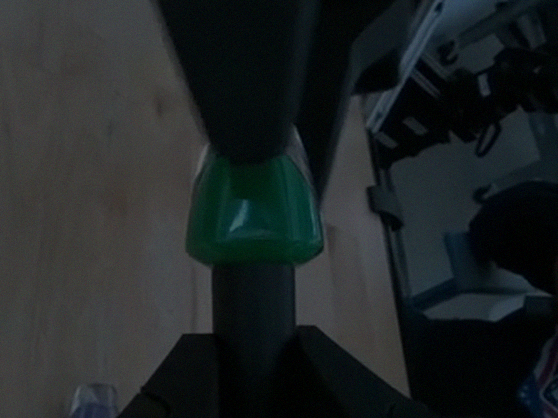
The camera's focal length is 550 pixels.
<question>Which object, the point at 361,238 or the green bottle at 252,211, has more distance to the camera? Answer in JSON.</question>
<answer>{"answer": "point at 361,238"}</answer>
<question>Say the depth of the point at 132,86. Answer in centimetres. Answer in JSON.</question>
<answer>{"answer_cm": 32.8}</answer>
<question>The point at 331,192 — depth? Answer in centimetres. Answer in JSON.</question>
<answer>{"answer_cm": 47.1}</answer>
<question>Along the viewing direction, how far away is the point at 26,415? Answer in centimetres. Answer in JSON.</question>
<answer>{"answer_cm": 20.4}</answer>
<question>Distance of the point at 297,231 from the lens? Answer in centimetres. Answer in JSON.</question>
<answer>{"answer_cm": 10.2}</answer>
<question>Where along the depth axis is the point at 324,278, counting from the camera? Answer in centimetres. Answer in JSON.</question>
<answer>{"answer_cm": 41.5}</answer>
